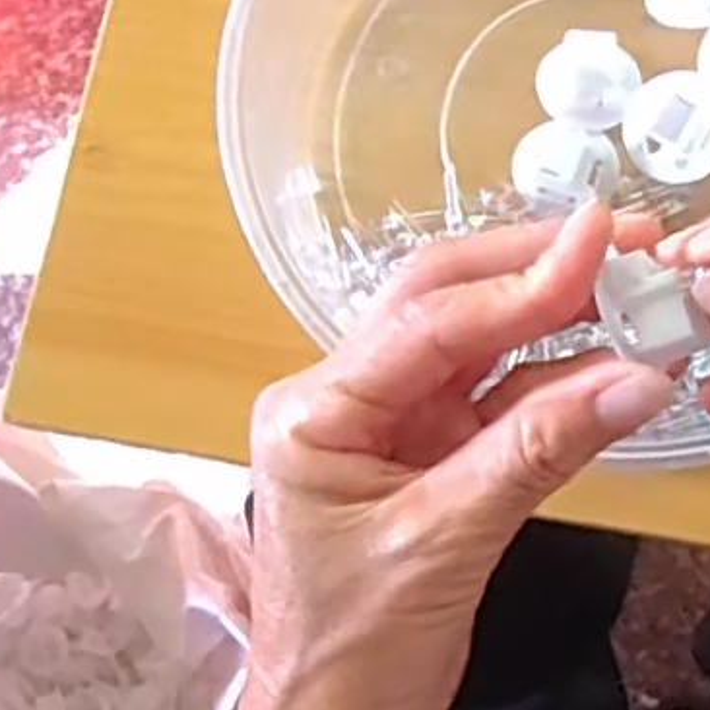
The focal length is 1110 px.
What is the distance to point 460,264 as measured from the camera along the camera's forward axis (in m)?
0.254

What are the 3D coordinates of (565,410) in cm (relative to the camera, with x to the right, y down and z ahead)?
(4.4, 1.1, 23.1)

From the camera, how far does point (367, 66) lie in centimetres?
37.2

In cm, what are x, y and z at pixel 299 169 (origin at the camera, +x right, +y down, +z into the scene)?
(-1.8, -6.1, 36.3)

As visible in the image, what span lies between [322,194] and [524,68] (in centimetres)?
7.8

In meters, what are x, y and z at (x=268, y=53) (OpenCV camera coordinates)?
(-0.029, -0.103, 0.377)

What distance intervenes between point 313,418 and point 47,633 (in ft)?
1.789

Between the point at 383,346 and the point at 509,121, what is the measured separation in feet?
0.492

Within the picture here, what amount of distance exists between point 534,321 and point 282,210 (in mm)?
150

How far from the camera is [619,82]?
0.350m

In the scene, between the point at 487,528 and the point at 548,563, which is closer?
the point at 487,528

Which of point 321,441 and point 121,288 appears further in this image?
point 121,288

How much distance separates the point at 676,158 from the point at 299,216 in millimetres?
120

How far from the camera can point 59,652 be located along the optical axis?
723 mm

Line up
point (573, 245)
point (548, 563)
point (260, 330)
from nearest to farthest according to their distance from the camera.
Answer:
1. point (573, 245)
2. point (260, 330)
3. point (548, 563)

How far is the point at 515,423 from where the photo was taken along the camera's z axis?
0.775 ft

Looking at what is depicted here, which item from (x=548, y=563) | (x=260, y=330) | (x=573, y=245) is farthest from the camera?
(x=548, y=563)

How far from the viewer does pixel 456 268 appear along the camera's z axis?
254 mm

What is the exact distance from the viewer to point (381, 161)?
362 millimetres

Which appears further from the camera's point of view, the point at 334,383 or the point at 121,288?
the point at 121,288

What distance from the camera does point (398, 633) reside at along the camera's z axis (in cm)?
23.8

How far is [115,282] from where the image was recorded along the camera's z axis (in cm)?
36.3

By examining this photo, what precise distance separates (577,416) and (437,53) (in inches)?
7.09
